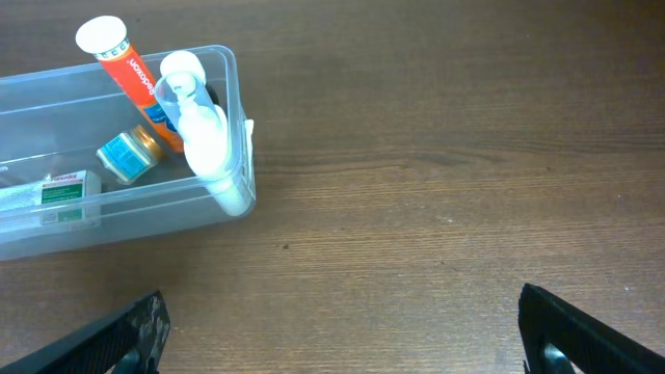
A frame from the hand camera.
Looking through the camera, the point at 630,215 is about thirty-one centimetres away.
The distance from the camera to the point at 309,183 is thirty-four centimetres.
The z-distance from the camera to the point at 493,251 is thirty centimetres.
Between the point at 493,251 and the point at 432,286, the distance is six centimetres.
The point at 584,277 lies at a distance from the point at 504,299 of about seven centimetres.
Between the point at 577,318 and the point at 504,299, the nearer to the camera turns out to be the point at 577,318.
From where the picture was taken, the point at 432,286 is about twenty-nine centimetres away.
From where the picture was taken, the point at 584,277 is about twenty-nine centimetres away.
